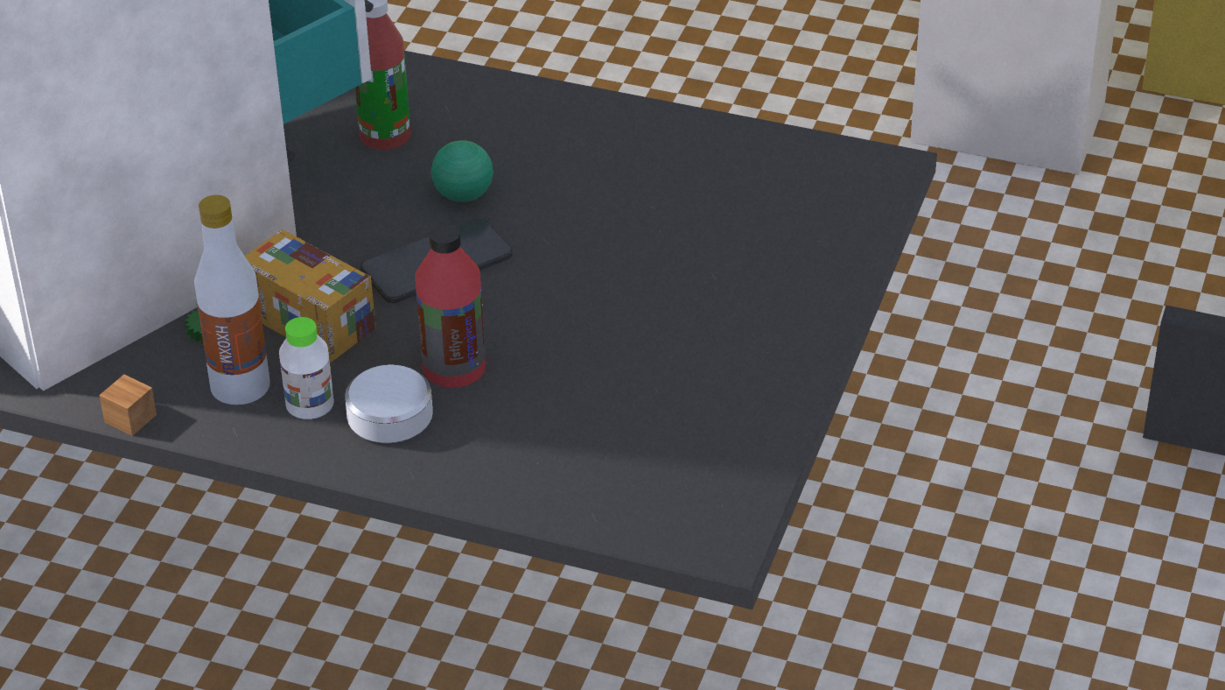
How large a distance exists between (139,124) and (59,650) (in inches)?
42.01

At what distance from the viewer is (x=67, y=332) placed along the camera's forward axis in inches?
106.37

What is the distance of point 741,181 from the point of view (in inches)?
116.45

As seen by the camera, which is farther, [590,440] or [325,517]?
[325,517]

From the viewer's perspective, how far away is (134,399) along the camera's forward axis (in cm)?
265.3

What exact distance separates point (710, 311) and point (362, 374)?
374mm

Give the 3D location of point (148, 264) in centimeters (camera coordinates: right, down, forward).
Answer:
(-47.0, -8.2, 273.2)

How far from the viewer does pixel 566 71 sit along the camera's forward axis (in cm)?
440.9

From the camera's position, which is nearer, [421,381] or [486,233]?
[421,381]

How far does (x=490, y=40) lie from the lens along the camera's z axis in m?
4.478

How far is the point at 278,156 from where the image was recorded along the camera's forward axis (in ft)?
9.135

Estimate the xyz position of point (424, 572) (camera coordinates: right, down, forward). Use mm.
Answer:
(-248, 300, 3565)

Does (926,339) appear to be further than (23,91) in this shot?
Yes

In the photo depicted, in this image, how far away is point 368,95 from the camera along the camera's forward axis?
2.965 m

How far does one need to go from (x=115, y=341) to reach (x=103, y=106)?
0.282m

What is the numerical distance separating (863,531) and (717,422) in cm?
98.4

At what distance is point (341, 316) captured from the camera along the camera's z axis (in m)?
2.724
